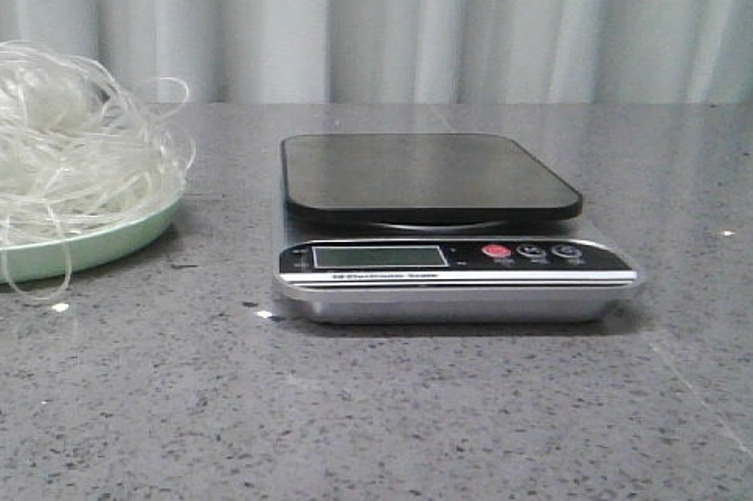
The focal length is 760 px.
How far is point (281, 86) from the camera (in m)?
0.766
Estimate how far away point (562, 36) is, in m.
0.740
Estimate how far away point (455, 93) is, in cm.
80.3
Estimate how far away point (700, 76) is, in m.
0.750
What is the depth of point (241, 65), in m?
0.826
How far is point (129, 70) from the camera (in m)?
0.815
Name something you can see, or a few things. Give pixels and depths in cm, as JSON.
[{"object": "white pleated curtain", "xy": [246, 17], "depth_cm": 80.4}, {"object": "silver black kitchen scale", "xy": [396, 228], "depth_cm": 34.7}]
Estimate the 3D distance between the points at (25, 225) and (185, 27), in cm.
45.7
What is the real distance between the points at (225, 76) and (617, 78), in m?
0.418
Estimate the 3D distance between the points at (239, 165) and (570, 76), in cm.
36.0
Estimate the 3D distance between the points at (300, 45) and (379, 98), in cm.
12.8
